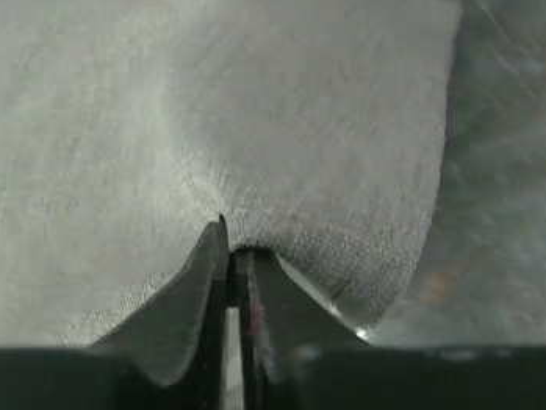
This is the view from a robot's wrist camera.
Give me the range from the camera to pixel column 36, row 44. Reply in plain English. The camera is separated from pixel column 36, row 44 by 421 mm.
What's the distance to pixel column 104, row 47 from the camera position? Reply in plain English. The z-distance from the camera to pixel column 104, row 47 is 385 mm.
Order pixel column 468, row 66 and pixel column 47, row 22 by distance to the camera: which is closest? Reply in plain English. The nearer to the camera, of pixel column 468, row 66 and pixel column 47, row 22, is pixel column 468, row 66.
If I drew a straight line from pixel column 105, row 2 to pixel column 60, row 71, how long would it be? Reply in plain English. The segment joining pixel column 105, row 2 and pixel column 60, row 71 has a length of 56 mm.
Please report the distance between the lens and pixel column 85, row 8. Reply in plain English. The camera is separated from pixel column 85, row 8 by 405 mm.
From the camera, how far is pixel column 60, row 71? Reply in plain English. The photo places pixel column 60, row 71 at a depth of 402 mm.
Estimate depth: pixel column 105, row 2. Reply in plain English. The depth of pixel column 105, row 2 is 396 mm.
